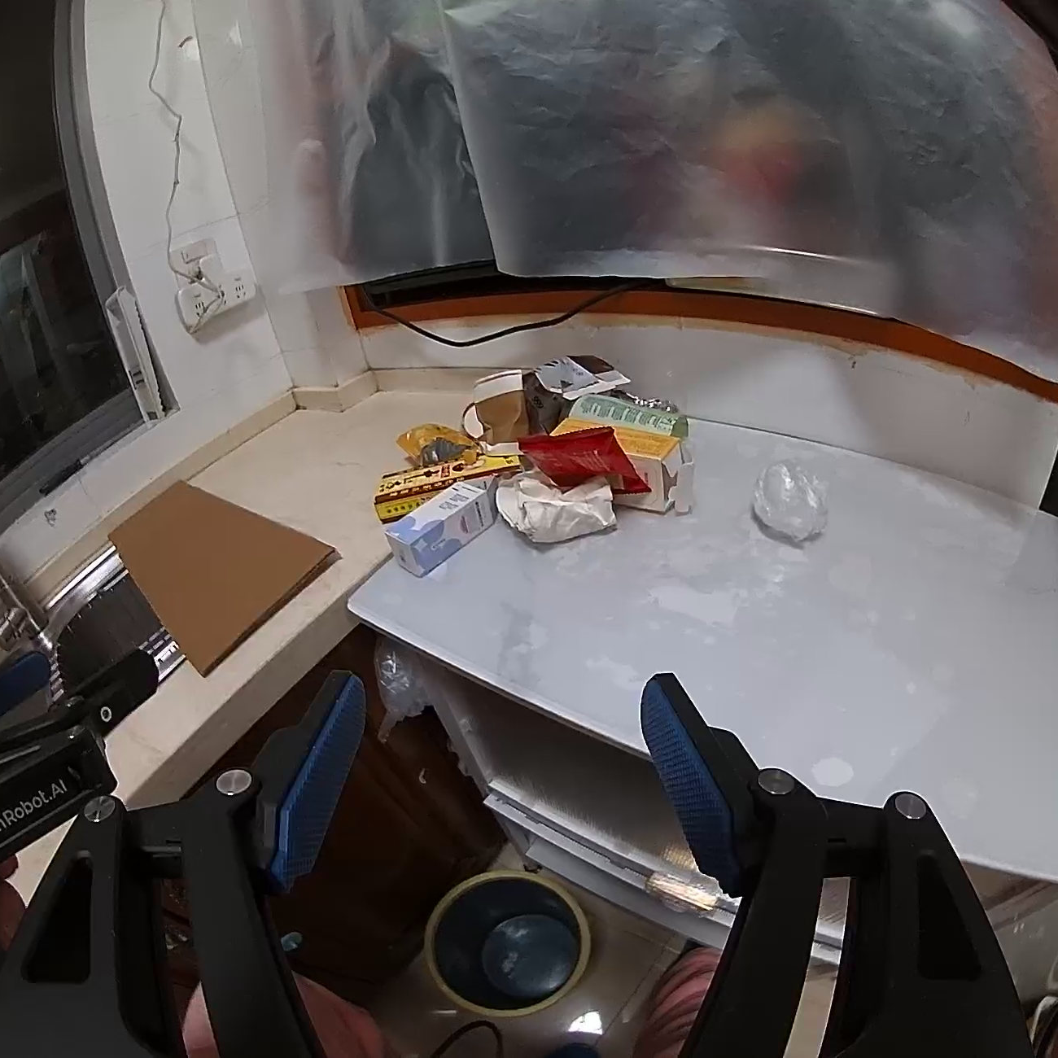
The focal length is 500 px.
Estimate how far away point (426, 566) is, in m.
0.396
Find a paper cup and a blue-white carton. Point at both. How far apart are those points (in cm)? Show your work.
Paper cup: pixel (501, 405), depth ≈ 46.4 cm
Blue-white carton: pixel (443, 526), depth ≈ 39.5 cm
Offset in the image plane ≈ 12.8 cm
Depth offset = 46.4 - 39.5 = 6.9 cm
Straight-line distance = sqrt(offset in the image plane^2 + depth offset^2) = sqrt(12.8^2 + 6.9^2) = 14.5 cm
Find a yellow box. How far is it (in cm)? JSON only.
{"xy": [439, 483], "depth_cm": 45.5}
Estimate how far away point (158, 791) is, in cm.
28.3
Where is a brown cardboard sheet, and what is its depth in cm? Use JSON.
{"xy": [219, 574], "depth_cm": 45.1}
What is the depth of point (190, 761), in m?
0.306
